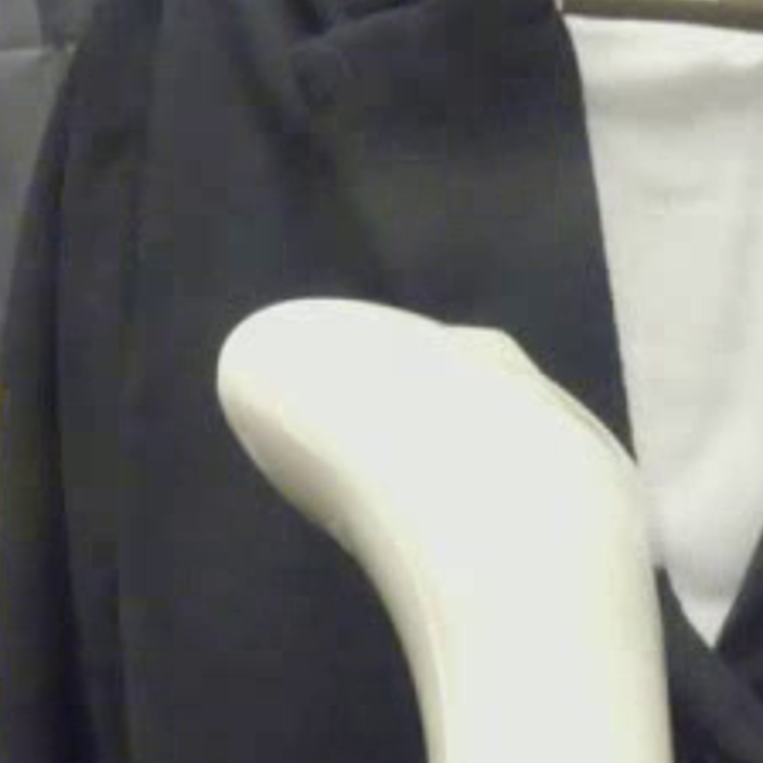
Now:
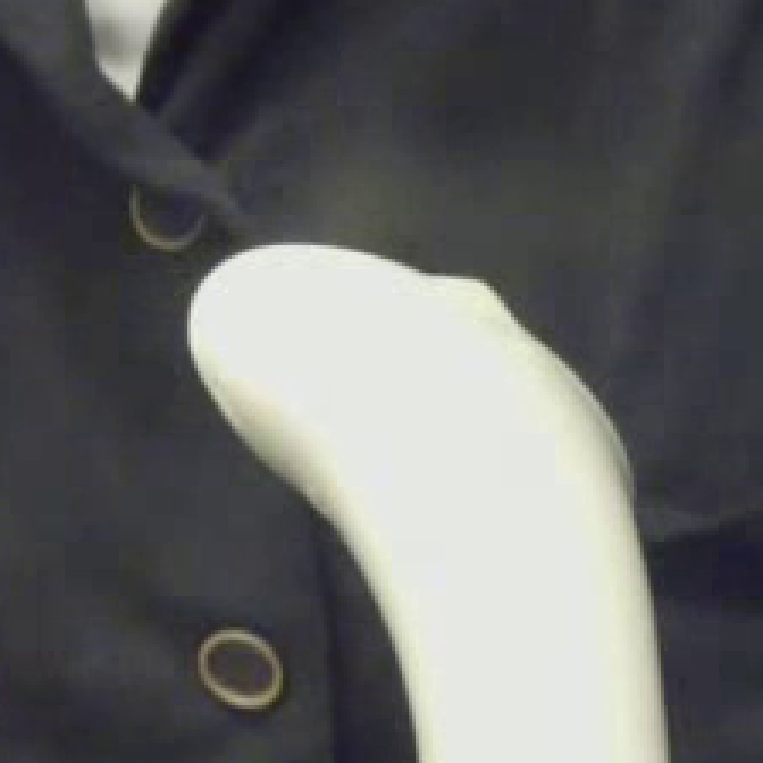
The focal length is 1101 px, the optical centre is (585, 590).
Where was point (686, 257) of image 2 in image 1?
out of view
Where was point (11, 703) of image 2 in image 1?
out of view
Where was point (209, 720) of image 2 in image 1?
out of view
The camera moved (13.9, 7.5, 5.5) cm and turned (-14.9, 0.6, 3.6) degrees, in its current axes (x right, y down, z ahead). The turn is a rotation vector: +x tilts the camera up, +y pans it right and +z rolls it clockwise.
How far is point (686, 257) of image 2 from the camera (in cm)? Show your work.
Match in image 1: out of view, so can't triangulate
Depth by eye: about 26.0 cm
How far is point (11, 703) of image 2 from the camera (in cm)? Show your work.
Match in image 1: out of view, so can't triangulate
Depth by eye: about 25.9 cm
